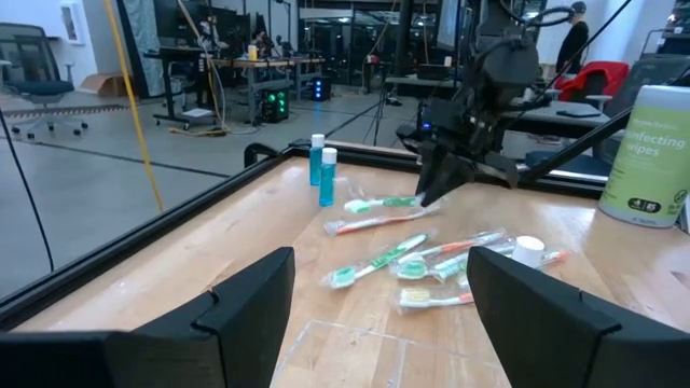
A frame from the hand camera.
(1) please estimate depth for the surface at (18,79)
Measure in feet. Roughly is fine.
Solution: 13 feet
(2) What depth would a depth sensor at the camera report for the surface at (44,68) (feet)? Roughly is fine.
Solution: 14 feet
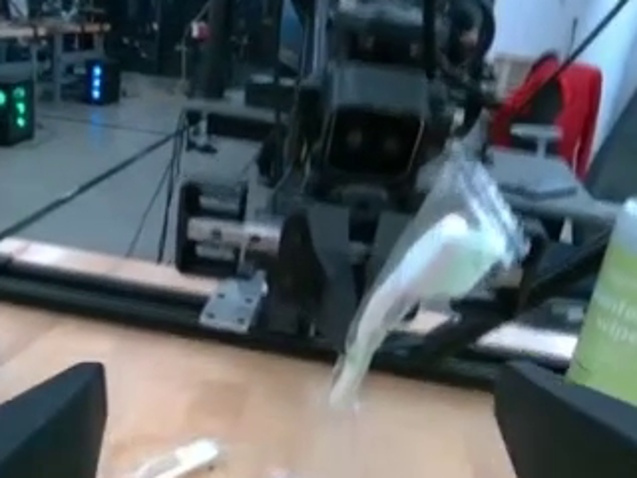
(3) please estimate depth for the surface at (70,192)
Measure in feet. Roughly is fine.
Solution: 13 feet
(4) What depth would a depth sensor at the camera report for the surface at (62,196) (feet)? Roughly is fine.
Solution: 13 feet
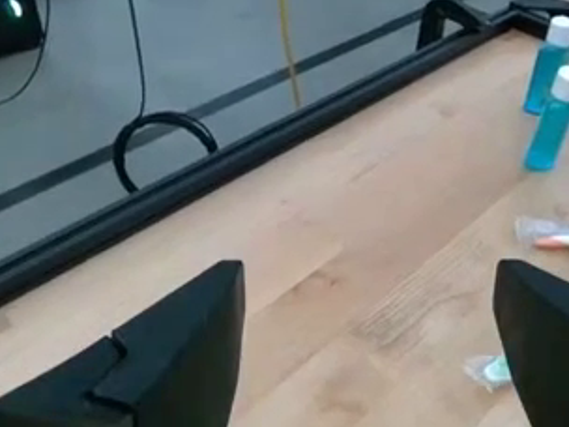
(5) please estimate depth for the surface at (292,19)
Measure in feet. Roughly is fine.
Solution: 9 feet
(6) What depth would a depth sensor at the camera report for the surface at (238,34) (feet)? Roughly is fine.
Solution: 9 feet
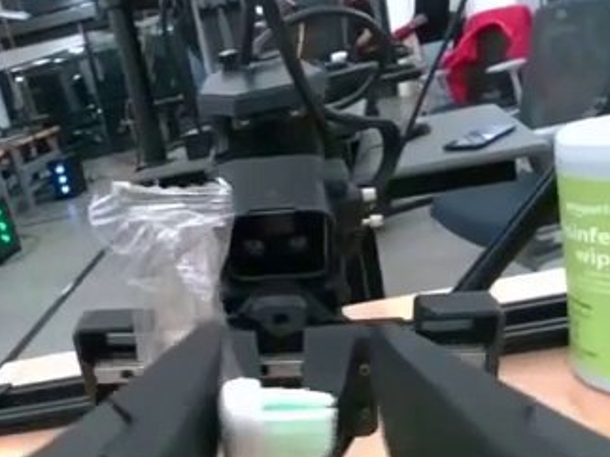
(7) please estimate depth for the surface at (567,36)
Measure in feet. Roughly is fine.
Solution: 7 feet
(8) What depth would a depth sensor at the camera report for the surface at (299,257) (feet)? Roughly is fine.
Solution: 1 foot
